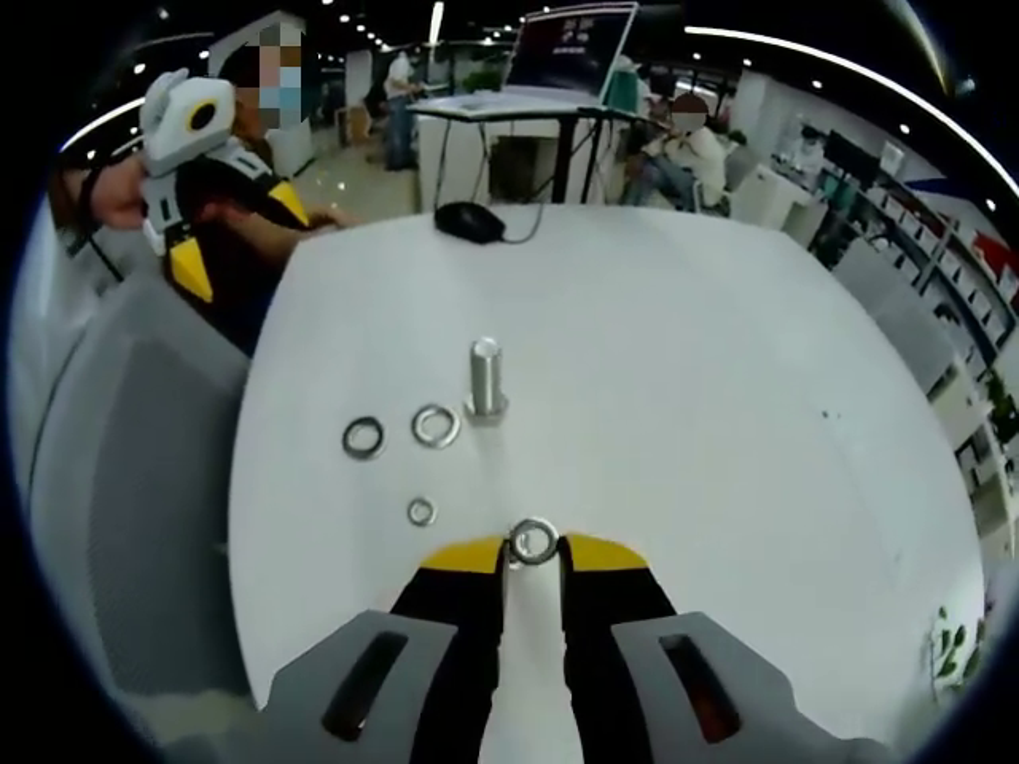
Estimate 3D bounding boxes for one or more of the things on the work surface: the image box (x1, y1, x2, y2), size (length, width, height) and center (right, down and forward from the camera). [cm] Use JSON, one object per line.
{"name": "silver metal bolt", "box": [467, 337, 508, 423], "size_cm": [2.1, 2.0, 6.7], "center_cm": [-1.5, 0.5, 22.4]}

